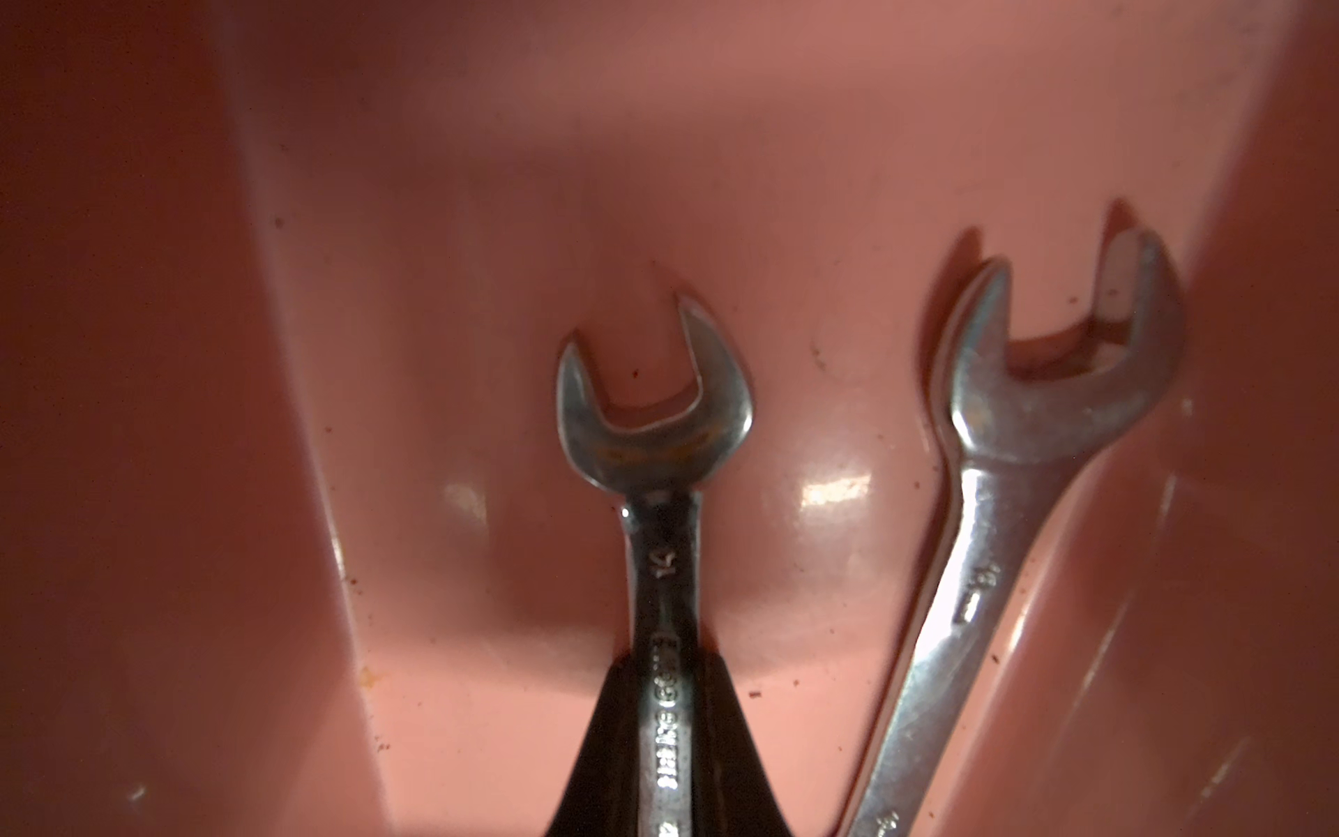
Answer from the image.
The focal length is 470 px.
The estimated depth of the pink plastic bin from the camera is 8 cm.
